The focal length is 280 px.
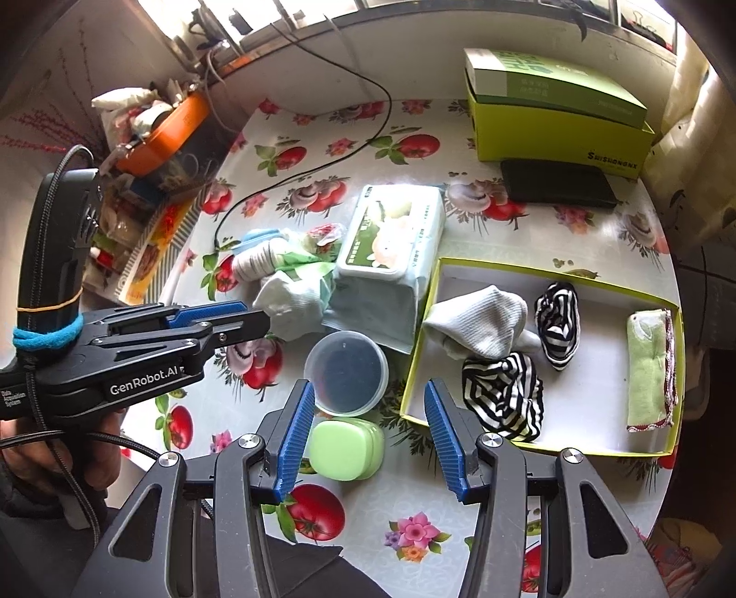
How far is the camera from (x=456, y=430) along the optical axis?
8.2 centimetres

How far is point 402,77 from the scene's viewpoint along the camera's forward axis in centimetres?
38.1

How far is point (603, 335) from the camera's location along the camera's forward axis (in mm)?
207

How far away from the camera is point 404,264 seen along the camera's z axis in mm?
234

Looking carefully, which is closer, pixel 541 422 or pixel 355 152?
pixel 541 422

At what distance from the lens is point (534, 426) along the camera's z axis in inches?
7.62

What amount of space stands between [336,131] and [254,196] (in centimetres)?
20.3

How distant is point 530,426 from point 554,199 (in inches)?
10.50

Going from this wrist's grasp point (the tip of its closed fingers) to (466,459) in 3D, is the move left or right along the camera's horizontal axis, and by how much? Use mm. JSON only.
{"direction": "right", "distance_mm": 27}

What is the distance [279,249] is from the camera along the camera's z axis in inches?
12.99

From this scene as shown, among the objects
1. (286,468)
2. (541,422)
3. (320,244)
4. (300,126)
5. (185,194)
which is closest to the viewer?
(286,468)

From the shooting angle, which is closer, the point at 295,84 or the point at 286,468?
the point at 286,468

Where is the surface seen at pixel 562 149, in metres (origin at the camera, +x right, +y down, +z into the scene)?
(0.264, -0.221, 0.268)

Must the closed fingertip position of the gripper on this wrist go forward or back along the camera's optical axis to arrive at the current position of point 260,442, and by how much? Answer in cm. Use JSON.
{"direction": "back", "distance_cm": 5.6}

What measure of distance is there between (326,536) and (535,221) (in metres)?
0.418

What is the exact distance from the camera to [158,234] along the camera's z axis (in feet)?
1.878

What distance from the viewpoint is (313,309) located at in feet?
0.908

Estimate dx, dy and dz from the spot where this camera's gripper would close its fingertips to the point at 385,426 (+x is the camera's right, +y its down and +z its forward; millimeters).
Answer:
(16, 71, 124)

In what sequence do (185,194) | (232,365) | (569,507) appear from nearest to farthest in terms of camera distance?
(569,507) → (232,365) → (185,194)

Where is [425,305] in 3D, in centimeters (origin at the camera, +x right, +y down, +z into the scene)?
(5.2, -0.7, 24.9)

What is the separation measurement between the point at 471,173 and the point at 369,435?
1.119 feet

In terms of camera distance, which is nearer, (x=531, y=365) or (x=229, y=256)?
(x=531, y=365)

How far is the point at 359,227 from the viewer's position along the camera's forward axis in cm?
26.6

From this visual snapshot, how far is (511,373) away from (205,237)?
1.711 feet

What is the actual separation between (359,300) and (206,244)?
364 mm

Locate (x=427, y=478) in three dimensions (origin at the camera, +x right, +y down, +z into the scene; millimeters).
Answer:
(55, 151, 223)

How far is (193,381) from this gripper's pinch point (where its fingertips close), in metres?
0.083
